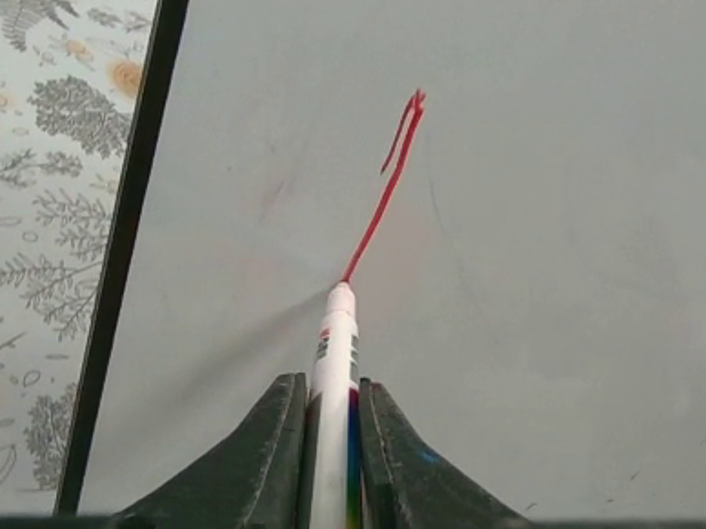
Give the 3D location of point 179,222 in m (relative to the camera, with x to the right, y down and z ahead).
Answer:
(-0.044, -0.010, 0.180)

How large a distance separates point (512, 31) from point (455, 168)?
40 mm

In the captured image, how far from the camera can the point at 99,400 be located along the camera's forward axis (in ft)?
0.613

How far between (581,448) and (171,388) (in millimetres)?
186

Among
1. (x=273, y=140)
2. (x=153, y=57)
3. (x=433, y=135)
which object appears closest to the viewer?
(x=153, y=57)

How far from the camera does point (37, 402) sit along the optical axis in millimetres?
265

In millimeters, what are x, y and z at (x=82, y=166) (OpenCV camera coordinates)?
(-137, -50, 362)

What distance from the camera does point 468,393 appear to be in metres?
0.257

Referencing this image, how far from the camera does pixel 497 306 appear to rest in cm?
24.8

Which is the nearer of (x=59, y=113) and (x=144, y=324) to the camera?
(x=144, y=324)

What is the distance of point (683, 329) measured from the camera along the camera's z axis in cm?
30.1

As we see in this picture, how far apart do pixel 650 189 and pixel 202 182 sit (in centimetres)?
16.3

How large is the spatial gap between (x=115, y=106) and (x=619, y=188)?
0.937 feet

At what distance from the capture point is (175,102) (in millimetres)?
166

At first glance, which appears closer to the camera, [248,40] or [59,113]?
[248,40]

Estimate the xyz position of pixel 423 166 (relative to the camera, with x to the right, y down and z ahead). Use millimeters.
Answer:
(20, -28, 209)

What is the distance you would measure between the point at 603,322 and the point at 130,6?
381 mm

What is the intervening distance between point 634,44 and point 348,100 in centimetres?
9.8

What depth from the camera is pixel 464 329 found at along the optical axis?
24.4 centimetres

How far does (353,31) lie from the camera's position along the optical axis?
18.2cm

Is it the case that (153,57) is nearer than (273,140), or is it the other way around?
(153,57)

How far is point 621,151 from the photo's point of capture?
0.241 metres

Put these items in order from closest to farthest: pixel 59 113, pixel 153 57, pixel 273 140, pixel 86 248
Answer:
pixel 153 57
pixel 273 140
pixel 86 248
pixel 59 113
